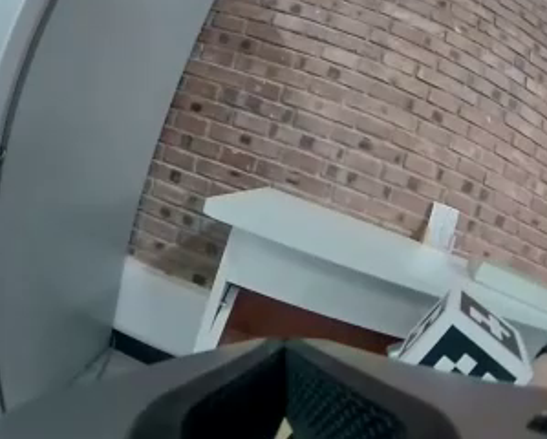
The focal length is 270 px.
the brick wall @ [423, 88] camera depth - 75.7 cm.
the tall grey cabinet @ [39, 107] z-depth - 33.3 cm.
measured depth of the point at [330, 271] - 29.7 cm.
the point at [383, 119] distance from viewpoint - 78.1 cm.
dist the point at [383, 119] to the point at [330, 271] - 66.5 cm.
